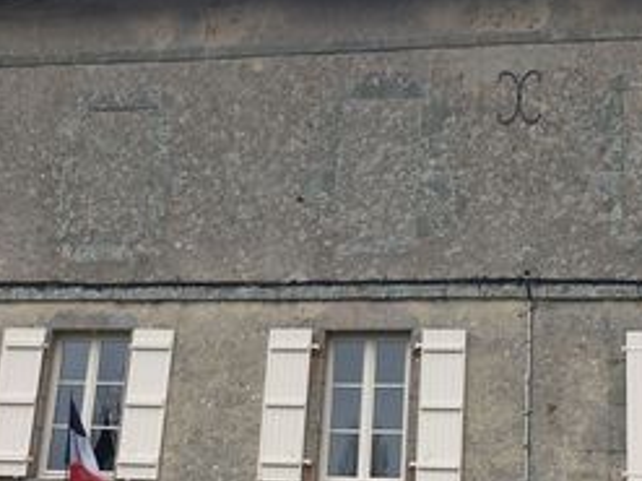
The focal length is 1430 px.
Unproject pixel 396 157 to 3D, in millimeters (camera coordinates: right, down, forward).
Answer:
(646, -712, 12261)

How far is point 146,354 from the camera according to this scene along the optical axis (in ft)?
39.3

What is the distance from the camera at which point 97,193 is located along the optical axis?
1280 centimetres

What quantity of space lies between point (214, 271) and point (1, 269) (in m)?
1.99

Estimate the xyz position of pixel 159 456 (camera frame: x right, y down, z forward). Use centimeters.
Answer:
(-132, 176, 1167)

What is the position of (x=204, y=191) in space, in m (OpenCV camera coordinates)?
(-1.02, -0.43, 12.55)

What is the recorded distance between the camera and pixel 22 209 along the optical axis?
12907 millimetres

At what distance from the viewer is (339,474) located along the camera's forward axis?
37.3ft

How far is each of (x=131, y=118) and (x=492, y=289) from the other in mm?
3751

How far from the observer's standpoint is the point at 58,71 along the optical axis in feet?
43.9

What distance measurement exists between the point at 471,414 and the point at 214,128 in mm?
3542

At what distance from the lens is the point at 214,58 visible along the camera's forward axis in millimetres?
13015

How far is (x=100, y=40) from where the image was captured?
13.4 m

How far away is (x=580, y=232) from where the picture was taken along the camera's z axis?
11.6 m

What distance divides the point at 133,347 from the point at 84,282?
0.83m

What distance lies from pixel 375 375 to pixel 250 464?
124 centimetres

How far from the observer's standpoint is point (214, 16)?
13.2 metres

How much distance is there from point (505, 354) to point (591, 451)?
3.36 ft
